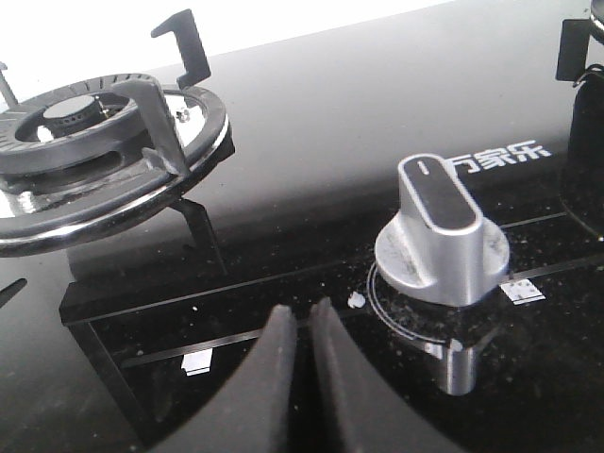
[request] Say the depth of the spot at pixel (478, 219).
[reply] 5.1 inches
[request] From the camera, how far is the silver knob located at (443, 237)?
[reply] 5.2 inches
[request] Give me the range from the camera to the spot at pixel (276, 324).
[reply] 3.9 inches
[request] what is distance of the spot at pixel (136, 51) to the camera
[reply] 21.1 inches
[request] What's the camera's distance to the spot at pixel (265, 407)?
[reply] 2.8 inches
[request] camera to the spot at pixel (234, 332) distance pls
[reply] 6.4 inches
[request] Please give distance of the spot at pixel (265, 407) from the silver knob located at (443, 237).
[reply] 3.1 inches
